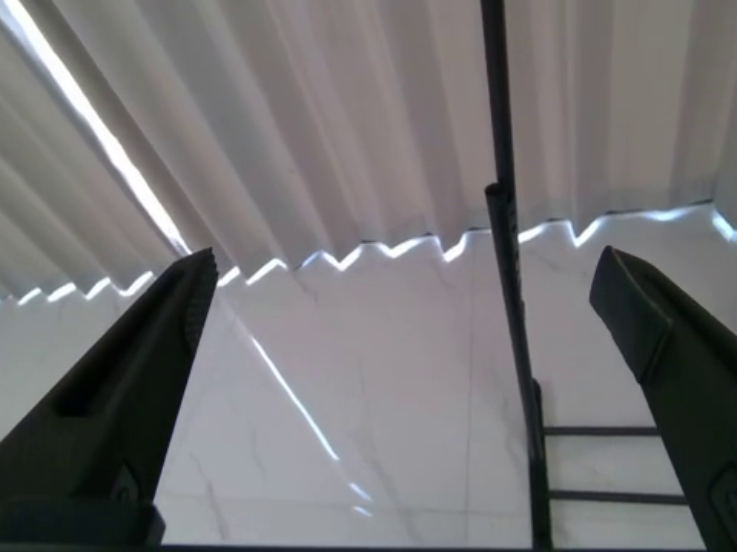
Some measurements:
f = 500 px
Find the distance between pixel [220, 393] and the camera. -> 1.396m.
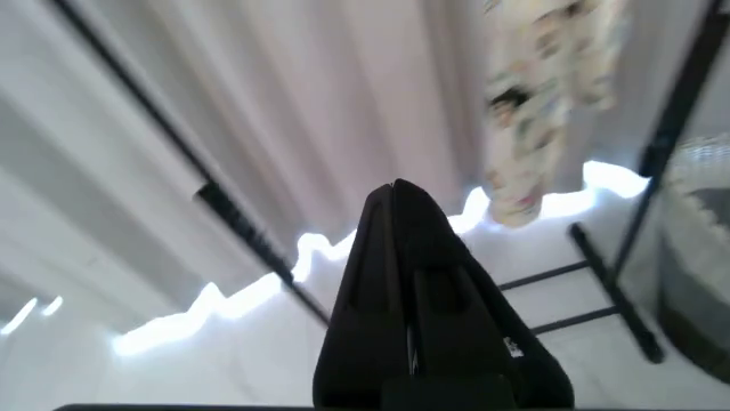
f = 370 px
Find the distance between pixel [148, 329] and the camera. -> 1.304m.
